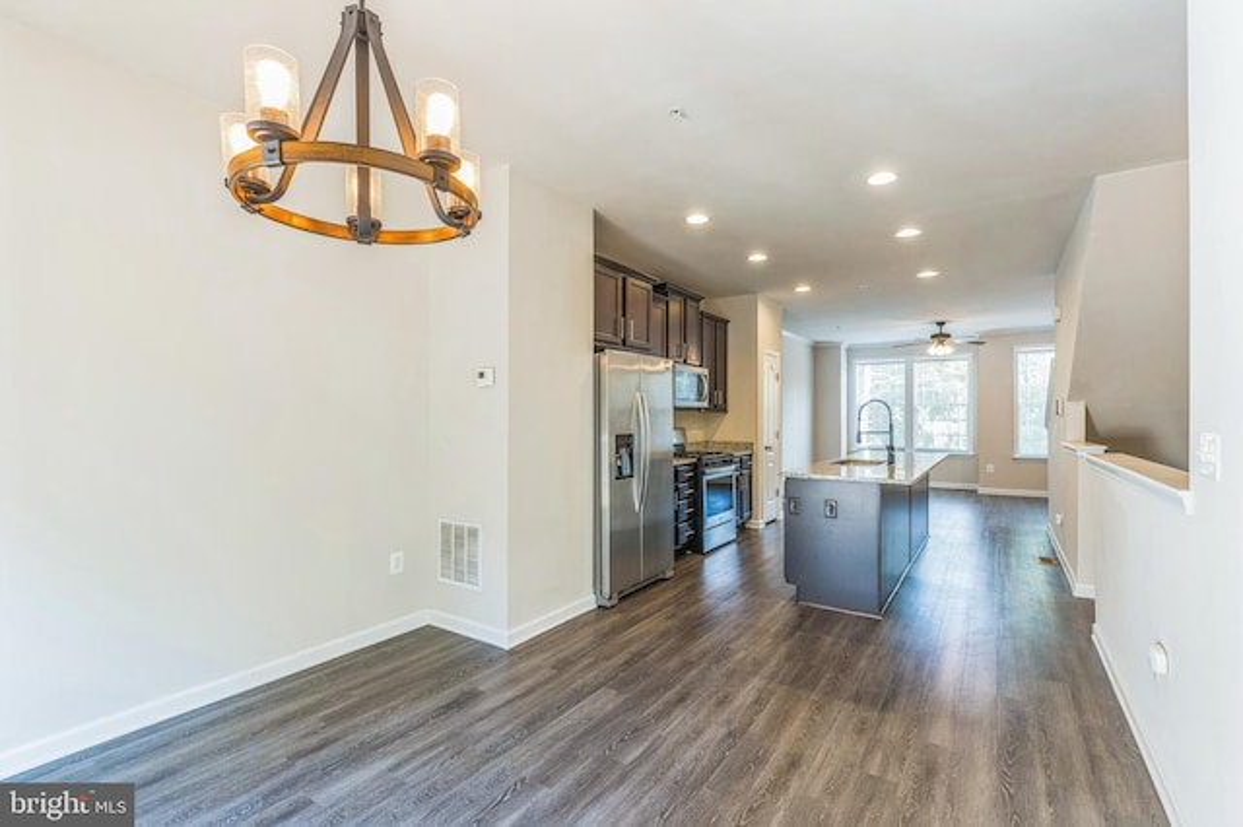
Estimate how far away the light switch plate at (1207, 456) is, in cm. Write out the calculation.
Edges: (1209, 432), (1209, 477)
True size ≈ 12.5 cm
Size in pixels = 477 - 432 = 45 px
Focal length ≈ 570 px
Depth = focal length · true size / size in pixels = 570 · 12.5 / 45 = 158.3 cm
